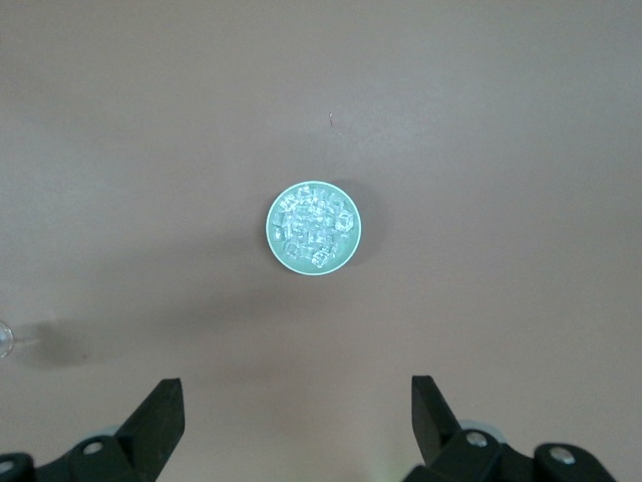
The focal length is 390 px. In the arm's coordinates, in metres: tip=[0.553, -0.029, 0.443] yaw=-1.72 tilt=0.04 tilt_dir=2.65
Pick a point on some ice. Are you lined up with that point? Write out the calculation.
Ice: at (312, 226)
Going straight down, the gripper lands at: (316, 239)
Offset right in the picture ≈ -0.007 m
Offset up in the picture ≈ 0.020 m
Picture right, in the arm's axes = (cos(yaw), sin(yaw)) = (cos(-1.72), sin(-1.72)) = (-0.149, -0.989)
Picture up, in the arm's axes = (-sin(yaw), cos(yaw)) = (0.989, -0.149)
Move = offset right × picture right + offset up × picture up = -0.007 × (-0.149, -0.989) + 0.020 × (0.989, -0.149) = (0.021, 0.004) m
Goal = tip + move = (0.553, -0.029) + (0.021, 0.004) = (0.574, -0.025) m
Length of the move = √(0.021² + 0.004²) = 0.021 m
Lined up (within 0.02 m)? 0.021 ≥ 0.02, so no
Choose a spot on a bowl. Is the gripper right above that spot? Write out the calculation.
Bowl: at (270, 230)
Going straight down, the gripper lands at: (316, 239)
Offset right in the picture ≈ -0.066 m
Offset up in the picture ≈ 0.016 m
Picture right, in the arm's axes = (cos(yaw), sin(yaw)) = (cos(-1.72), sin(-1.72)) = (-0.149, -0.989)
Picture up, in the arm's axes = (-sin(yaw), cos(yaw)) = (0.989, -0.149)
Move = offset right × picture right + offset up × picture up = -0.066 × (-0.149, -0.989) + 0.016 × (0.989, -0.149) = (0.026, 0.063) m
Goal = tip + move = (0.553, -0.029) + (0.026, 0.063) = (0.579, 0.034) m
Length of the move = √(0.026² + 0.063²) = 0.068 m
Lined up (within 0.02 m)? 0.068 ≥ 0.02, so no
